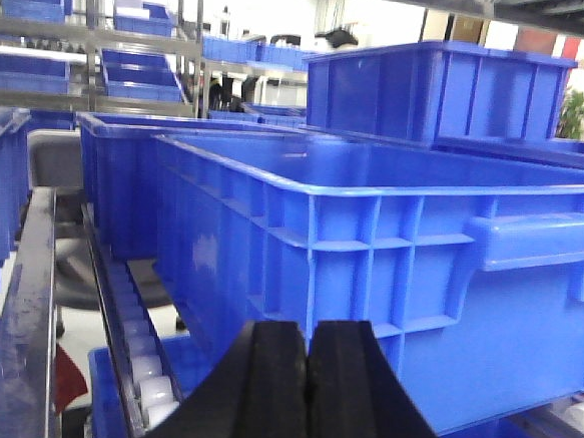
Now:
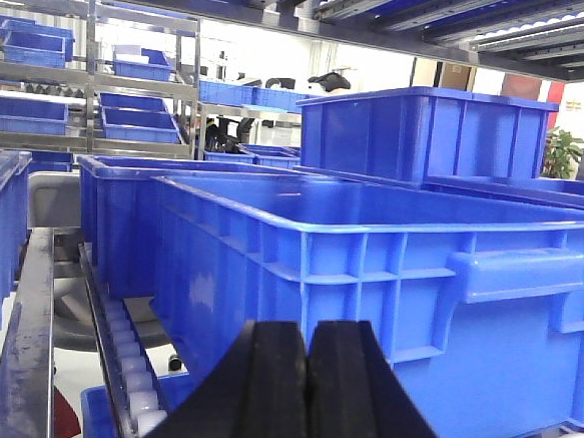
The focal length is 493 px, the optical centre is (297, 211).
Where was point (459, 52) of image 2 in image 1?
[474, 4]
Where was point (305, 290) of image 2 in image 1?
[312, 257]
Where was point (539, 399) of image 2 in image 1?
[553, 368]
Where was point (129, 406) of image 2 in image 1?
[132, 371]
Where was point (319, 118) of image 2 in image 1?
[326, 76]
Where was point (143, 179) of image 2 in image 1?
[143, 138]
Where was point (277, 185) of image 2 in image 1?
[283, 146]
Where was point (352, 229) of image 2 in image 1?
[363, 191]
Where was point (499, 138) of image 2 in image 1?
[514, 97]
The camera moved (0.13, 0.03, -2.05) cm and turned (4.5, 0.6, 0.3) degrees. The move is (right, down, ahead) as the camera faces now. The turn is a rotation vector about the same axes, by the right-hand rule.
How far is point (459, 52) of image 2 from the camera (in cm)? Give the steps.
Match in image 1: (474, 4)
Lens distortion: small
With the camera's turn undone = (474, 4) rotated by (-4.5, -0.6, -0.3) degrees = (462, 48)
Shift in y = 48 - 52 = -4 px, too small to triangulate
Estimated depth ≈ 119.4 cm
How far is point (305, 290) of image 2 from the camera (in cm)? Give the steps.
Match in image 1: (312, 257)
Lens distortion: small
With the camera's turn undone = (312, 257) rotated by (-4.5, -0.6, -0.3) degrees = (307, 296)
Shift in y = 296 - 290 = 6 px, too small to triangulate
Estimated depth ≈ 27.3 cm
